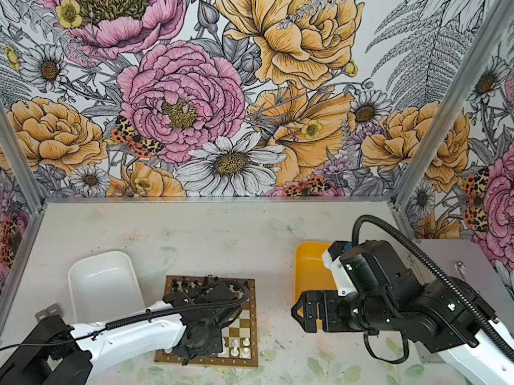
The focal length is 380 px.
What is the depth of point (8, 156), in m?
1.103
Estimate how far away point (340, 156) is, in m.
1.170
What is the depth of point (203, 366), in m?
0.886
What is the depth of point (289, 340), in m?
0.937
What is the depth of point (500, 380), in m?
0.414
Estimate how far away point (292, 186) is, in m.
1.269
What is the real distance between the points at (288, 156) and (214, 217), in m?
0.294
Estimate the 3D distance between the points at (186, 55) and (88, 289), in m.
0.651
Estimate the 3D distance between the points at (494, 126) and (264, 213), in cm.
61.6
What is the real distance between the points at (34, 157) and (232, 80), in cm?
63.9
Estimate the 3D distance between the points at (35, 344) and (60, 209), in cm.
83.8
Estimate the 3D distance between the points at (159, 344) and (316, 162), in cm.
83.9
